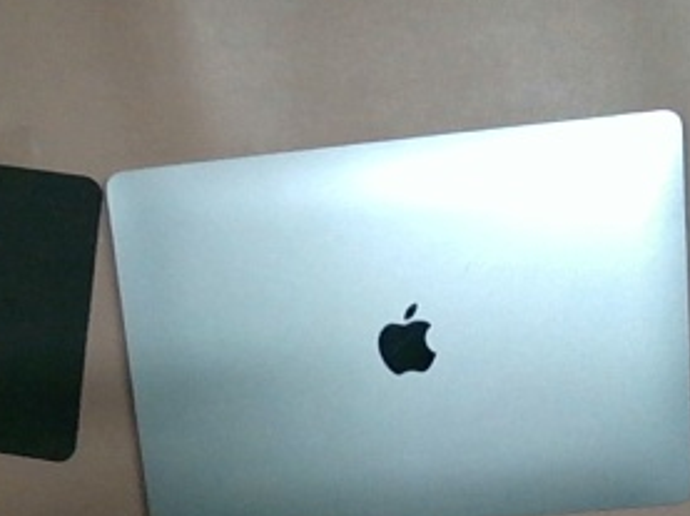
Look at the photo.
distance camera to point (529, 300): 20.8 inches.
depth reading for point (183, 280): 20.6 inches.
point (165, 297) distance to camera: 20.6 inches.
